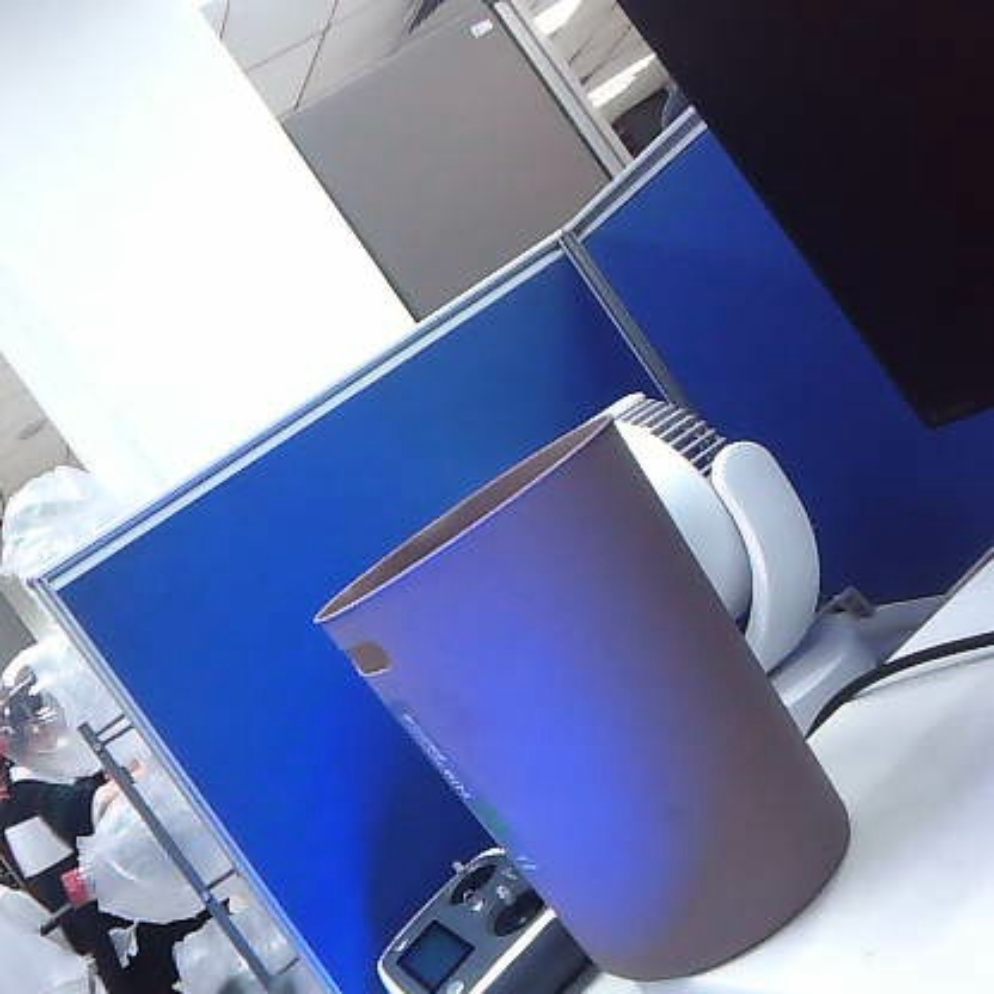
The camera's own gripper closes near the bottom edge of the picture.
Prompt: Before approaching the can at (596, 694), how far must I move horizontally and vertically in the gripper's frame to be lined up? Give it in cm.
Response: 11.6 centimetres right; 24.2 centimetres down

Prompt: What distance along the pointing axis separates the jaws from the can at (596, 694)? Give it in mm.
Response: About 354 millimetres

